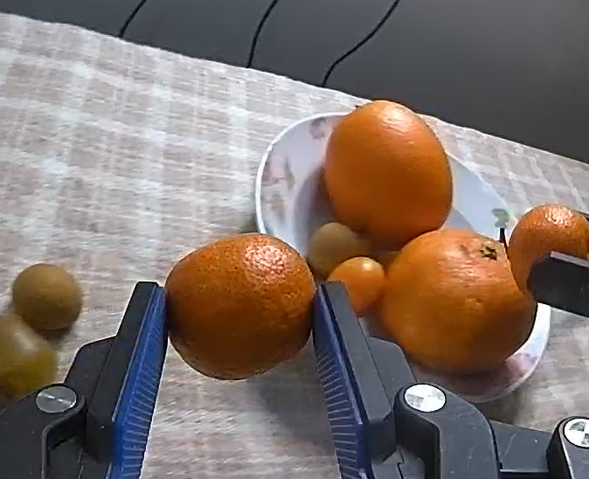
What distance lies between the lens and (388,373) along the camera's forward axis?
0.313 feet

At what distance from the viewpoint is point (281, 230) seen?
0.24 meters

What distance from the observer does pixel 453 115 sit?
0.60 meters

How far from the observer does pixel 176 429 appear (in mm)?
191

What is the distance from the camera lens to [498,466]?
7.0cm

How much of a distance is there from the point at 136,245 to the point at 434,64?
1.391ft

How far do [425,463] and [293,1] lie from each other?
46.3cm

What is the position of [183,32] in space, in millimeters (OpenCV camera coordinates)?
(-104, -193, 471)

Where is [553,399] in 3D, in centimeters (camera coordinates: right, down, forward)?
(15.3, 9.8, 28.2)

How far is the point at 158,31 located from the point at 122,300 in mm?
339

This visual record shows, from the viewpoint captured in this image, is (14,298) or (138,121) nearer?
(14,298)

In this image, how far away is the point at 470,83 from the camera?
0.57 metres

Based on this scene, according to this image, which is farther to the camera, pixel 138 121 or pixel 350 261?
pixel 138 121

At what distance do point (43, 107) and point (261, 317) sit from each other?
0.20m

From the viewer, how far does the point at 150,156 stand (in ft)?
0.89

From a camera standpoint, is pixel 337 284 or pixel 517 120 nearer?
pixel 337 284

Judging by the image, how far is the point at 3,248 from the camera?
0.662ft

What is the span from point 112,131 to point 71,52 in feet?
0.22

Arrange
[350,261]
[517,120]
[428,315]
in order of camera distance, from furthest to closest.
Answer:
[517,120]
[350,261]
[428,315]

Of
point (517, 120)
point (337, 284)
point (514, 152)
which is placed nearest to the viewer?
point (337, 284)

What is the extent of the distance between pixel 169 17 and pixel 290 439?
1.297 ft

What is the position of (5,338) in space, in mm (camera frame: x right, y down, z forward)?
(-94, 36, 159)

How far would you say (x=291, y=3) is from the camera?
46.3 centimetres
